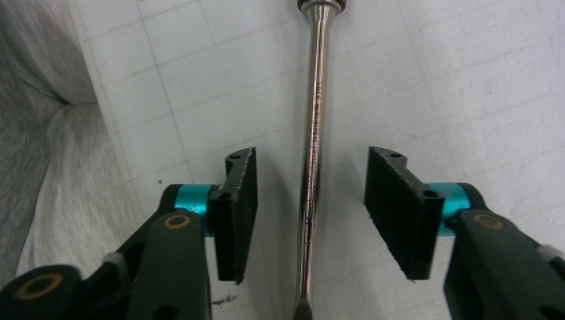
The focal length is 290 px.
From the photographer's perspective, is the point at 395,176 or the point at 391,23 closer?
the point at 395,176

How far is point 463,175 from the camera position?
0.108 metres

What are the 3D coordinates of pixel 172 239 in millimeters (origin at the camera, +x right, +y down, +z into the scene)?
(-23, 16, 60)

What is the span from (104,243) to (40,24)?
0.168m

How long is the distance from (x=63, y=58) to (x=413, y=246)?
27.3cm

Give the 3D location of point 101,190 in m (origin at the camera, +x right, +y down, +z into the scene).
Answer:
(-0.110, 0.018, 0.175)

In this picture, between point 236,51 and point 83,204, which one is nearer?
point 236,51

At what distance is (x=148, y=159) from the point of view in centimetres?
11.4

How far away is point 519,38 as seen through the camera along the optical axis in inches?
4.21

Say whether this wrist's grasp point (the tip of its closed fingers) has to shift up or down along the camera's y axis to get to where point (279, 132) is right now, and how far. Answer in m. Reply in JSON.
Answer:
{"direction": "up", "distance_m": 0.019}

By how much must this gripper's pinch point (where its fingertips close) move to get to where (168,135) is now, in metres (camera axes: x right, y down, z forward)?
(-0.053, -0.018, 0.001)

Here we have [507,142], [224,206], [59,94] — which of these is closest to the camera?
[224,206]

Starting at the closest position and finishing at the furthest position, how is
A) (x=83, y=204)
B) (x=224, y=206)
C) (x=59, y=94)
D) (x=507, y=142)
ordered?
1. (x=224, y=206)
2. (x=507, y=142)
3. (x=83, y=204)
4. (x=59, y=94)

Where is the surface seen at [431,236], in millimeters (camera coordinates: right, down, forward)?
(34, 17, 66)

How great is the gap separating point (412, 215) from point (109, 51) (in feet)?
0.405

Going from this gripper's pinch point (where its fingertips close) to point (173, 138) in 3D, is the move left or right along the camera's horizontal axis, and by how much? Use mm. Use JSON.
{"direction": "left", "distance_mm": 51}

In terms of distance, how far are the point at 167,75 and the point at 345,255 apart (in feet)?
0.323

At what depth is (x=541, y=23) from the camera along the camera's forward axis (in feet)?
0.350

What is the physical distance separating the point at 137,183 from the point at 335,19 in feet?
0.328

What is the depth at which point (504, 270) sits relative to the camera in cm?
5.2

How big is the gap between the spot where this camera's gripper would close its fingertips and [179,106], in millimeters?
57

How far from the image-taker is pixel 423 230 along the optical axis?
65mm

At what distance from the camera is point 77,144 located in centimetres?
19.5

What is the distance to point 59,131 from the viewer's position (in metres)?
0.202

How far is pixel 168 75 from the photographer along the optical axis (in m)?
0.113

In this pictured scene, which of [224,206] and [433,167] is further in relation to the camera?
[433,167]

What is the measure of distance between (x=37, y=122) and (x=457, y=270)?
9.26 inches
